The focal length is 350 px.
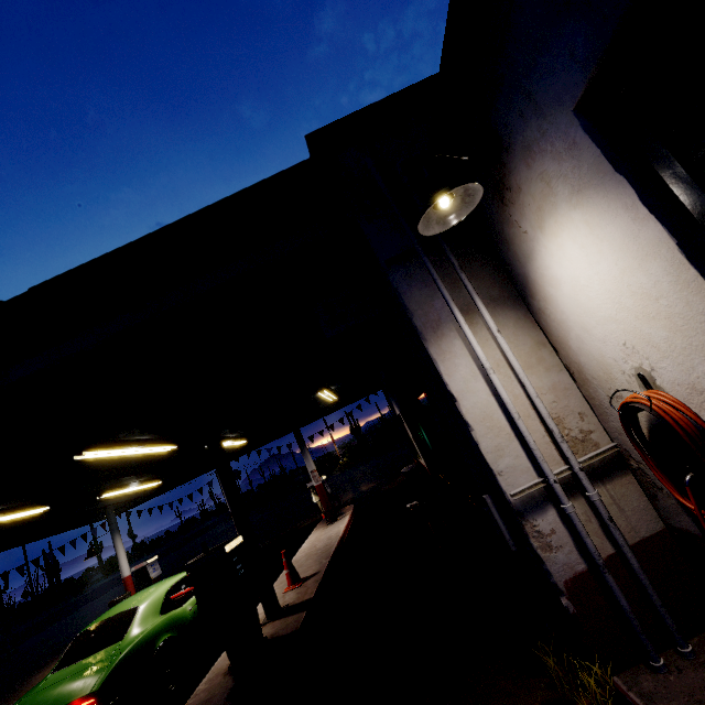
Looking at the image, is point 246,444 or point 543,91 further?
point 246,444

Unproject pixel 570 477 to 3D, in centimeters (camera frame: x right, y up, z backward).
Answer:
(162, -93, -262)

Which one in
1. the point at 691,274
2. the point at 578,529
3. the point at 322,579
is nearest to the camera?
the point at 691,274

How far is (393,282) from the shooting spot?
309cm

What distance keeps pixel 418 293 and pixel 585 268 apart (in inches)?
49.2

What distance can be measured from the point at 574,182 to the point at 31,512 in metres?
12.4

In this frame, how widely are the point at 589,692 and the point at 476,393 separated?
6.57 ft

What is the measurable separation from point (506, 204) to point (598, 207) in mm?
818

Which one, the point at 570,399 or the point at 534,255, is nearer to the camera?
the point at 534,255

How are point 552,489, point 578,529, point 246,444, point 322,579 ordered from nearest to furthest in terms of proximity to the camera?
point 578,529
point 552,489
point 322,579
point 246,444

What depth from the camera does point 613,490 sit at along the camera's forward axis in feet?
8.46

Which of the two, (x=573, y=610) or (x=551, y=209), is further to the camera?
(x=573, y=610)

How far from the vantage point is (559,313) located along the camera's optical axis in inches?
101

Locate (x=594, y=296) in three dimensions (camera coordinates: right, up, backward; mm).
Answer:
(1472, 339, -2146)

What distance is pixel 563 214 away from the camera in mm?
2082

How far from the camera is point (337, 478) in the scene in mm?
31578

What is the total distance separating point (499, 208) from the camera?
8.75 ft

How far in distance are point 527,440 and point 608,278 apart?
1.24 m

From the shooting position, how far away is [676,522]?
93.1 inches

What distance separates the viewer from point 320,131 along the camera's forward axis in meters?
3.41

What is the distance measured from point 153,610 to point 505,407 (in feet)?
22.1

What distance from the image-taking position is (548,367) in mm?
2811

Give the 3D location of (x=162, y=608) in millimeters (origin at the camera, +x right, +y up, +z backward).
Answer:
(-3249, -4379, -6027)
